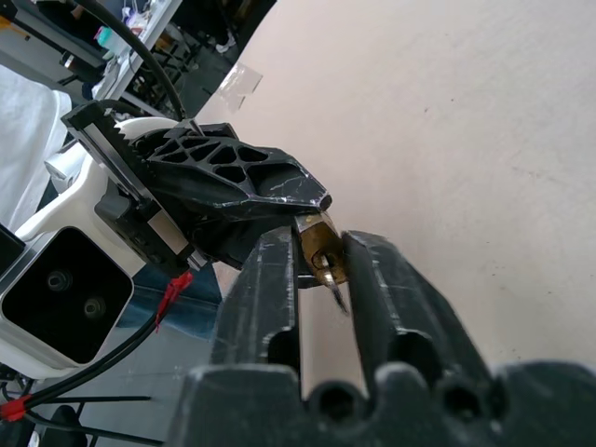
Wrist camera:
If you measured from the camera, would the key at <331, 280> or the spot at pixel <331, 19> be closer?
It's the key at <331, 280>.

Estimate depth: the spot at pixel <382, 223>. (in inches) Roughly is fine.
I'd estimate 9in.

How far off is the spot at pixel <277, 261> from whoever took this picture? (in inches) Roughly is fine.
Looks like 3in.

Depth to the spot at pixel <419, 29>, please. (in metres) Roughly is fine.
The camera is 0.28m from the spot at pixel <419, 29>.

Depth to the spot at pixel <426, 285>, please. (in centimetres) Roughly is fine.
Around 8cm.

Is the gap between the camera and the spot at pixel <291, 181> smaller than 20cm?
yes

